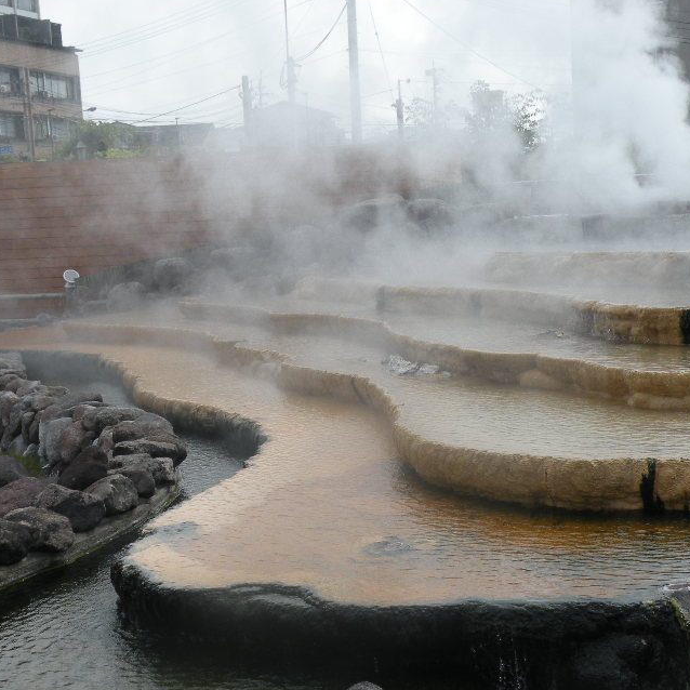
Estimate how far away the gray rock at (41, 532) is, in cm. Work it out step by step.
Edges: (3, 517), (72, 527)
Actual size ≈ 31.8 cm
Apparent size = sqrt((72 - 3)^2 + (527 - 517)^2) = 70 px
Focal length ≈ 1040 px
Distance = focal length * actual size / apparent size = 1040 * 31.8 / 70 = 472.5 cm
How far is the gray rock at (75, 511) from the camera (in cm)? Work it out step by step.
Edges: (45, 487), (100, 523)
Actual size ≈ 31.7 cm
Apparent size = sqrt((100 - 45)^2 + (523 - 487)^2) = 66 px
Distance = focal length * actual size / apparent size = 1040 * 31.7 / 66 = 499.5 cm
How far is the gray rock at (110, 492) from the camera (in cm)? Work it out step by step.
Edges: (83, 491), (138, 502)
Actual size ≈ 28.5 cm
Apparent size = sqrt((138 - 83)^2 + (502 - 491)^2) = 56 px
Distance = focal length * actual size / apparent size = 1040 * 28.5 / 56 = 529.3 cm
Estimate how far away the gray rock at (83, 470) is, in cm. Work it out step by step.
Edges: (60, 485), (107, 454)
Actual size ≈ 29.8 cm
Apparent size = sqrt((107 - 60)^2 + (485 - 454)^2) = 56 px
Distance = focal length * actual size / apparent size = 1040 * 29.8 / 56 = 553.4 cm
